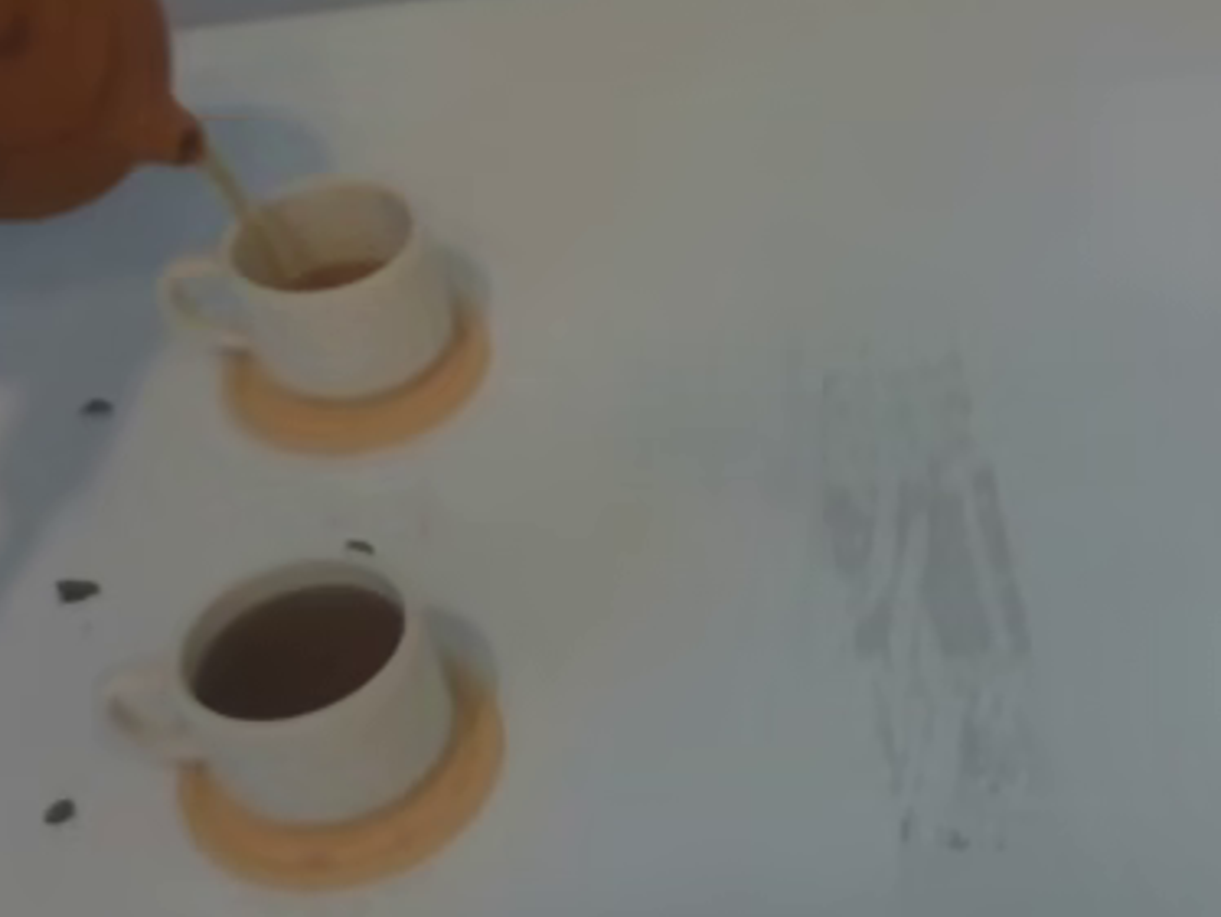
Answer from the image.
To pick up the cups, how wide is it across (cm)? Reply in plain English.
Around 5.4 centimeters, I'd say.
